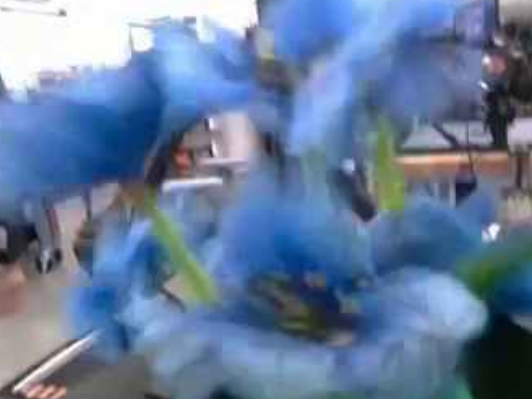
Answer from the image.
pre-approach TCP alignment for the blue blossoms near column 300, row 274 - 1.0 cm left; 1.7 cm up.
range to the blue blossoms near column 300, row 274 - 8.3 cm.
